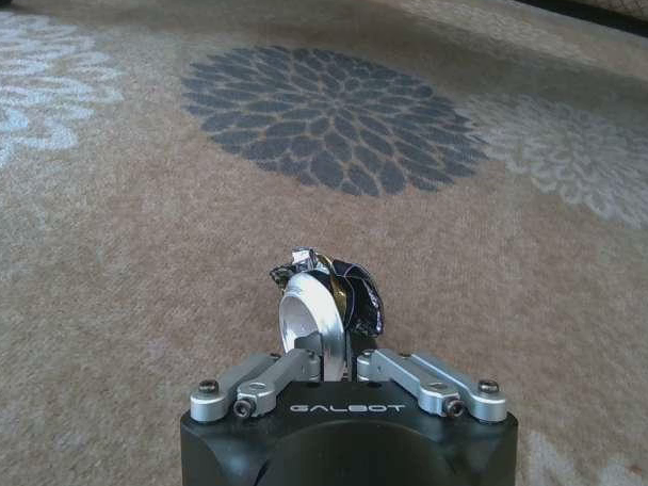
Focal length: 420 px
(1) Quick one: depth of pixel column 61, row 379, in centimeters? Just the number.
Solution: 21.7
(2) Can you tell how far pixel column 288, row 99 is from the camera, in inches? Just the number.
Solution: 20.1
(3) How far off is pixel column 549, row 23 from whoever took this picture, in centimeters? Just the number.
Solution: 116.9
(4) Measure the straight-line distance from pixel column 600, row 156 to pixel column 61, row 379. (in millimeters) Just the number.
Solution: 657
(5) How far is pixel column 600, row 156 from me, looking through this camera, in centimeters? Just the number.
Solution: 57.3
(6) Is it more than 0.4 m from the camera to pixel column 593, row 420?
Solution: nope
